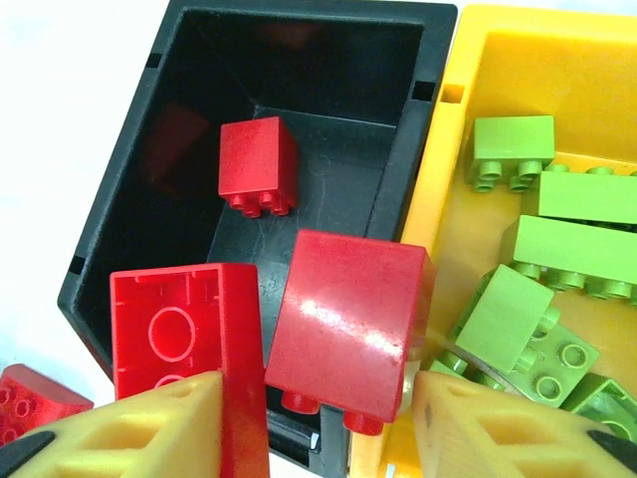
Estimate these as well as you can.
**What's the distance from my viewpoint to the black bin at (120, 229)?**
Maybe 16.0 centimeters.

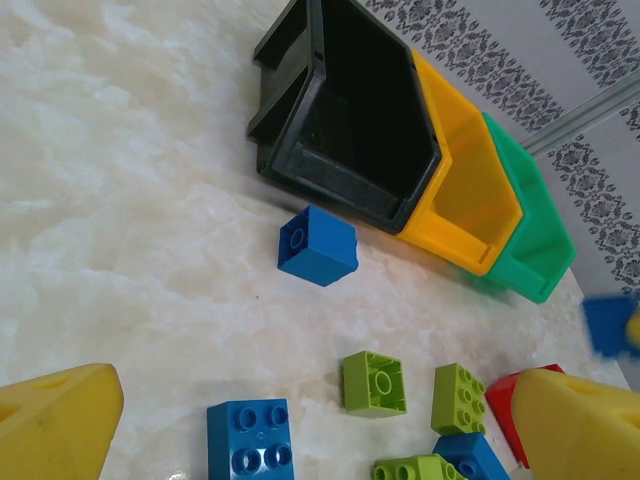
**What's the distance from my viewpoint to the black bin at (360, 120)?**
Maybe 37.4 centimeters.

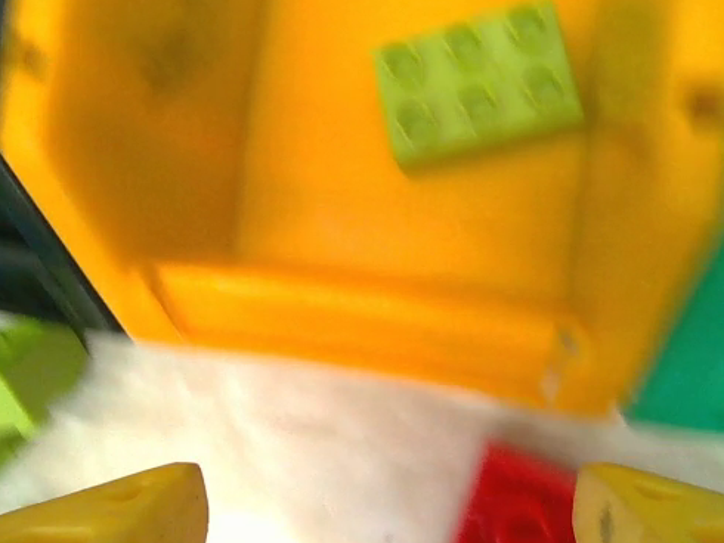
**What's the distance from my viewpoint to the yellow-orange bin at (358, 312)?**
Maybe 12.7 centimeters.

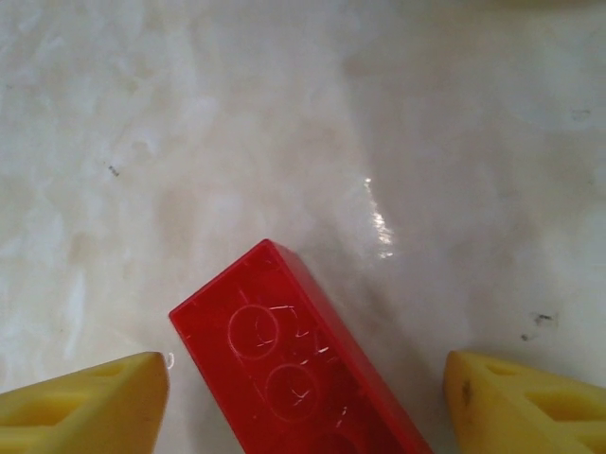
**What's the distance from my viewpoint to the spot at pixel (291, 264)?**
Maybe 9.2 centimeters.

